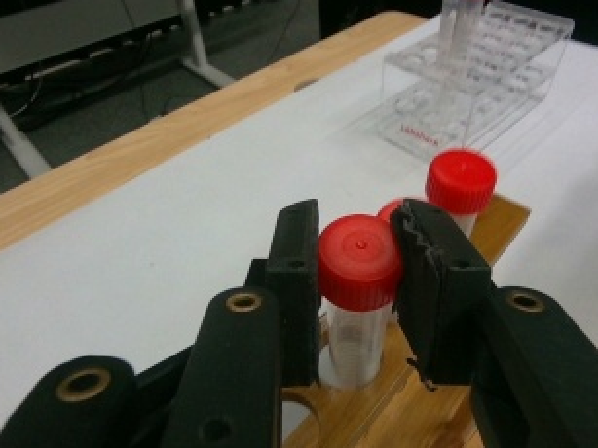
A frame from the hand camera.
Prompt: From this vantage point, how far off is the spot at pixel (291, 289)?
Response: Around 76 millimetres

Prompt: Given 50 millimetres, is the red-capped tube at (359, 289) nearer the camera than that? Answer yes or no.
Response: No

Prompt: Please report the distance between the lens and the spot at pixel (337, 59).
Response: Around 523 millimetres

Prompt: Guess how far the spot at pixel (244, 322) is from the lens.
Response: Around 66 millimetres

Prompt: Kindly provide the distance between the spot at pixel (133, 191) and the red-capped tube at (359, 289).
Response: Around 292 millimetres

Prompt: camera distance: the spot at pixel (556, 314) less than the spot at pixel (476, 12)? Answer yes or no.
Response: Yes

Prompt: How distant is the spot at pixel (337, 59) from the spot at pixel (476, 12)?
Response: Around 256 millimetres

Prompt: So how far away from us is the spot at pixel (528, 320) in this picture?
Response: Around 64 millimetres

